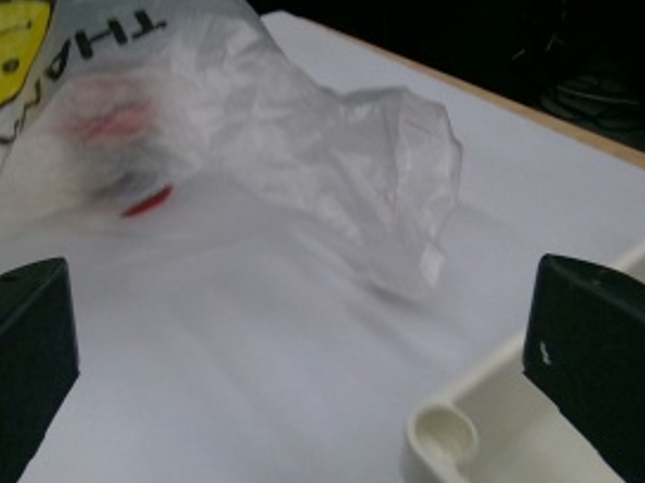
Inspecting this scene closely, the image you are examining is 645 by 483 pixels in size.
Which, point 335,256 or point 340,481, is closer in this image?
point 340,481

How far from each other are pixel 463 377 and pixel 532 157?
0.270 m

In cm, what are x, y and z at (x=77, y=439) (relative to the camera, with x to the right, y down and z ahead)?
(-11.1, 9.0, 22.1)

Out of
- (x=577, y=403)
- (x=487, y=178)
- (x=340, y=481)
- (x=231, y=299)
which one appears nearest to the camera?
(x=577, y=403)

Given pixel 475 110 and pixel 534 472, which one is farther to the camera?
pixel 475 110

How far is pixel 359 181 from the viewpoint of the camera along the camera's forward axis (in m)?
0.265

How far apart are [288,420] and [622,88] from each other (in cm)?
195.3

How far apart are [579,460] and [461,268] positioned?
0.113m

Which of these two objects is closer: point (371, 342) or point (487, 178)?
point (371, 342)

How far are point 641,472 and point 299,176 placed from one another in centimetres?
20.5

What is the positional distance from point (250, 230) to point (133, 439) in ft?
0.475

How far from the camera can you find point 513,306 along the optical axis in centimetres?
28.9

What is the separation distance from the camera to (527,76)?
67.69 inches

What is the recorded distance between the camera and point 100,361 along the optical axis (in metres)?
0.251

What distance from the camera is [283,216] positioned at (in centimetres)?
33.5

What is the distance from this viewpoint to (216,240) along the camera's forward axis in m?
0.317

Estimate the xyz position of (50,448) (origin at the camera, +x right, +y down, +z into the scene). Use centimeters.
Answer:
(-12.2, 9.4, 21.7)

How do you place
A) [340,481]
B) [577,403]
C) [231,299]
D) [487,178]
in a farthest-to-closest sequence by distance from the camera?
[487,178] → [231,299] → [340,481] → [577,403]

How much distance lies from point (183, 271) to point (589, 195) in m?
0.264

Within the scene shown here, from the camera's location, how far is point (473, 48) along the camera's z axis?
158.5cm

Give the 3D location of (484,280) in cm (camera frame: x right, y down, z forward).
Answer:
(8.9, 2.2, 30.1)

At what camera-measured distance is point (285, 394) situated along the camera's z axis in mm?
244

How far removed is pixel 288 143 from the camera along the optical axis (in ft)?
0.863
